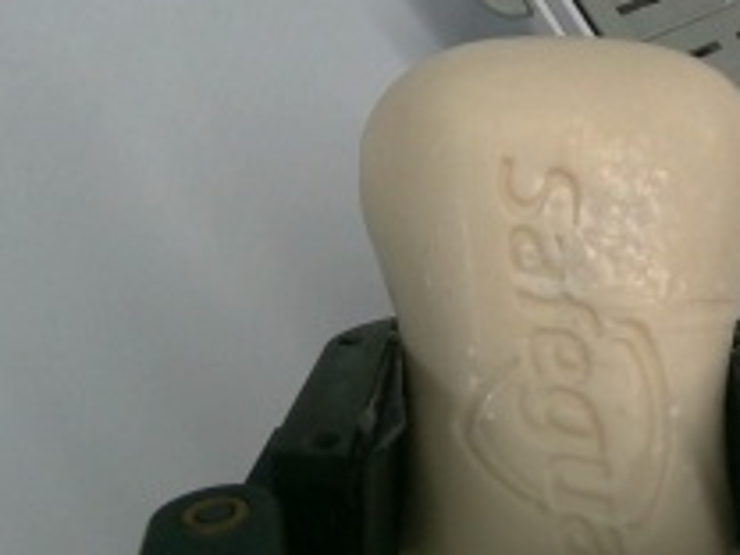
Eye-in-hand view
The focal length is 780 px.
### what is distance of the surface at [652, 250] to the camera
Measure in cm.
7.4

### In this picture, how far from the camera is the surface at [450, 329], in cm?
7.9

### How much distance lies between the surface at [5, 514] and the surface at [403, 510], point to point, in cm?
15.7

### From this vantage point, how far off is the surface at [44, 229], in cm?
22.1

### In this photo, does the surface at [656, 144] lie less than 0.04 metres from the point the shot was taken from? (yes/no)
no

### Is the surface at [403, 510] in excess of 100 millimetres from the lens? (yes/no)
no

